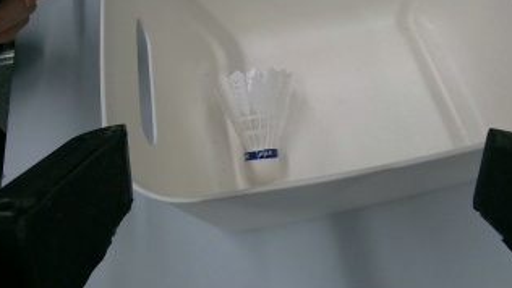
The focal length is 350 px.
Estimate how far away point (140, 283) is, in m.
0.251
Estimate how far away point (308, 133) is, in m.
0.289
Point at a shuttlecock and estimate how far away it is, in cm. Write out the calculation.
Position in the image: (256, 97)
Opposite edges: (247, 167), (260, 69)
Apparent size = sqrt((260 - 247)**2 + (167 - 69)**2) = 99 px
Physical size ~ 7.3 cm
Distance from the camera = focal length * physical size / apparent size = 350 * 7.3 / 99 = 25.8 cm
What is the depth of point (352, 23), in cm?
32.5
